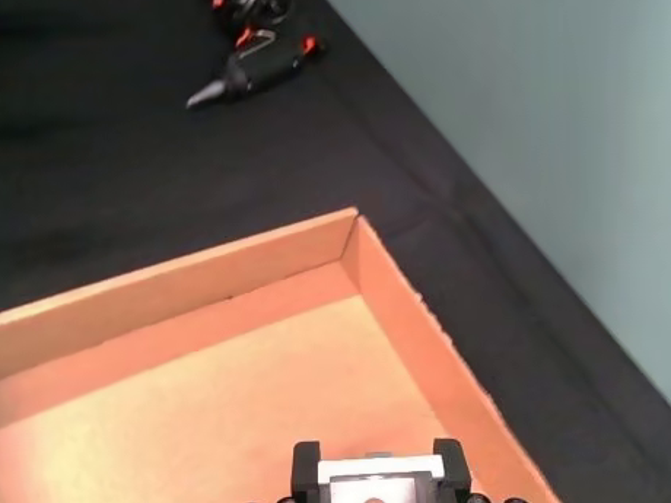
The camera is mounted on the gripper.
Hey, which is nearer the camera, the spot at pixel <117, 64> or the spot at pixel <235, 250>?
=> Pretty sure it's the spot at pixel <235, 250>.
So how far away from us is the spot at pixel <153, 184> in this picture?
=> Around 31.9 cm.
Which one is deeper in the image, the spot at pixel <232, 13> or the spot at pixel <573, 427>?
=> My answer is the spot at pixel <232, 13>.
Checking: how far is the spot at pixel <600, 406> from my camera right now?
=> Somewhere near 30.5 cm.
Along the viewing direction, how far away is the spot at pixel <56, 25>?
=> 37.2 cm from the camera.
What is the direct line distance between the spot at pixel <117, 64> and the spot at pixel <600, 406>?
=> Somewhere around 35.0 cm.
